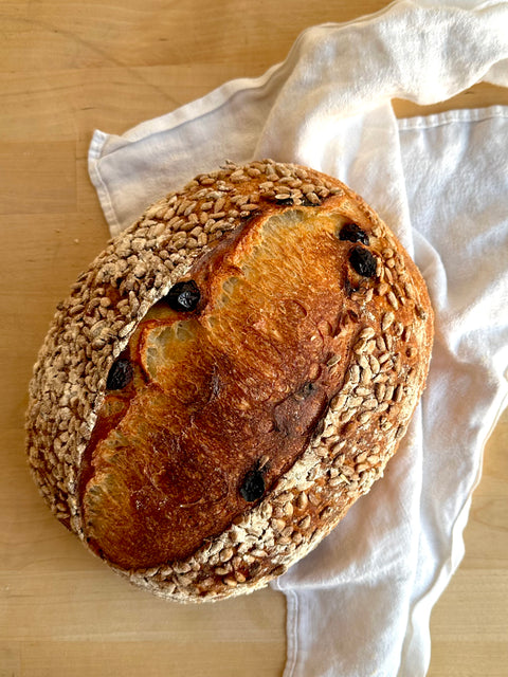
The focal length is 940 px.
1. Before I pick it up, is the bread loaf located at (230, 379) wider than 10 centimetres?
yes
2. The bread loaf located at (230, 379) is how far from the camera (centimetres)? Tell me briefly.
The bread loaf located at (230, 379) is at a depth of 48.8 centimetres.
